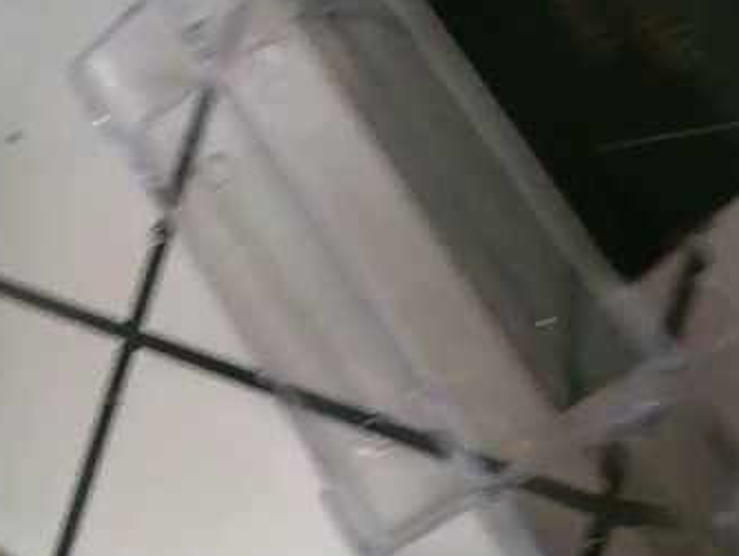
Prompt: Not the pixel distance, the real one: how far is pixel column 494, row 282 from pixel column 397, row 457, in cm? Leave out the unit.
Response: 3.7

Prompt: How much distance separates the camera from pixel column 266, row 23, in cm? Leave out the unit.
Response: 18.1

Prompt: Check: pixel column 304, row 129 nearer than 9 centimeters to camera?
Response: No

